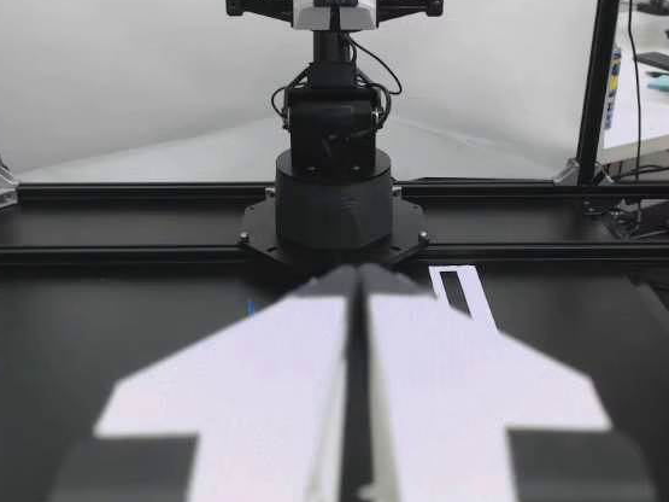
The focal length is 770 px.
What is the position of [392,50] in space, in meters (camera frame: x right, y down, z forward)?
(0.068, -0.238, 0.907)

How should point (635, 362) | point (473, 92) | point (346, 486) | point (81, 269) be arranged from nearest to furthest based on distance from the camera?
point (346, 486)
point (635, 362)
point (81, 269)
point (473, 92)

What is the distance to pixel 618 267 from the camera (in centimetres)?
73.9

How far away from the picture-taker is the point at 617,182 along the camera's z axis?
0.897m

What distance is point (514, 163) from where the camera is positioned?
0.976 m

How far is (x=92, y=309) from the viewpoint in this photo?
69.3 cm

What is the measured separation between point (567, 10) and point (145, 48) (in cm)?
49.1

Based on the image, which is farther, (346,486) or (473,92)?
(473,92)

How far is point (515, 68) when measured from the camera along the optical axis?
2.991 ft

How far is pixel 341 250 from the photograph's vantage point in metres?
0.682

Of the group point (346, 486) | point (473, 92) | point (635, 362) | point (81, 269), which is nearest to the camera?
point (346, 486)

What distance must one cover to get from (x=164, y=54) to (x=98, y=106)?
105 millimetres

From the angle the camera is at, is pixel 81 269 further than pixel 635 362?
Yes

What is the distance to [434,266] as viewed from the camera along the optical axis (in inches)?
29.18

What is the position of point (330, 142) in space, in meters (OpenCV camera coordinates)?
(-0.003, -0.087, 0.621)

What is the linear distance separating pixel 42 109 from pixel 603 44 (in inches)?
25.94

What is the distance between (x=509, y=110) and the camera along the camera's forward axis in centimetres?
93.9

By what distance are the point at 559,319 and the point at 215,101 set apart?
0.503 m

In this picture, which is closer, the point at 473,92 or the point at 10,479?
the point at 10,479

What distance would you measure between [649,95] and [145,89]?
2.515 ft

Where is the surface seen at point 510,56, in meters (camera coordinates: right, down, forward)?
(0.209, -0.232, 0.905)

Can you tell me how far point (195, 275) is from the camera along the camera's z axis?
29.10 inches

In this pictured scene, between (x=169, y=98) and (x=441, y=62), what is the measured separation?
0.331m
